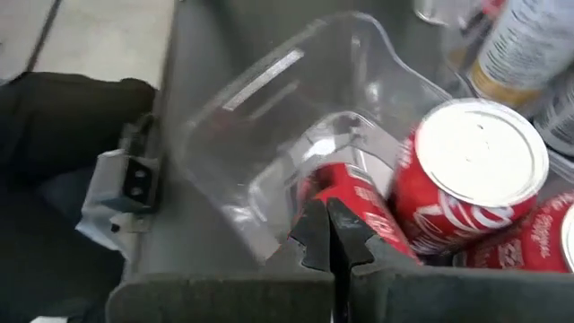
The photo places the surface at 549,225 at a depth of 4.7 inches.
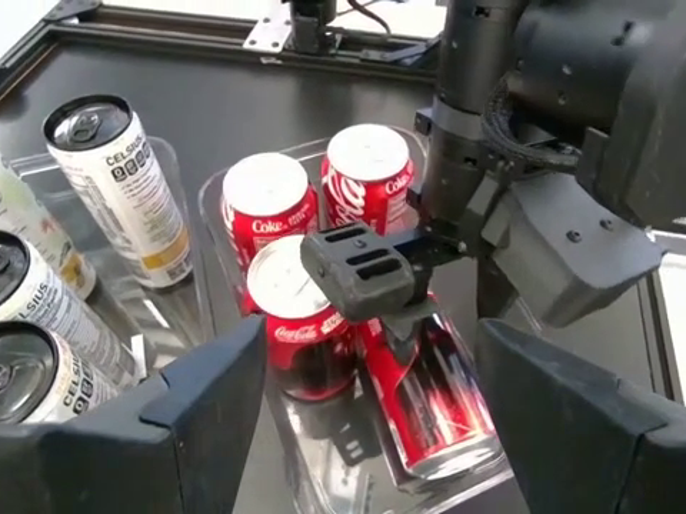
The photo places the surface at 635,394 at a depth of 2.7 inches.
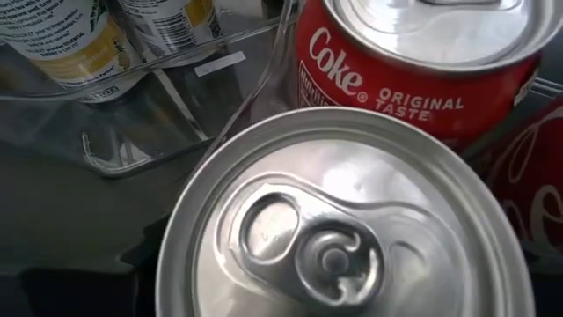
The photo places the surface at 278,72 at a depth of 8.5 inches.
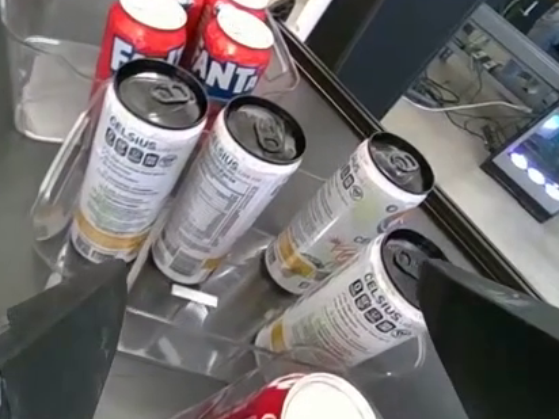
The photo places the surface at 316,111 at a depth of 24.2 inches.
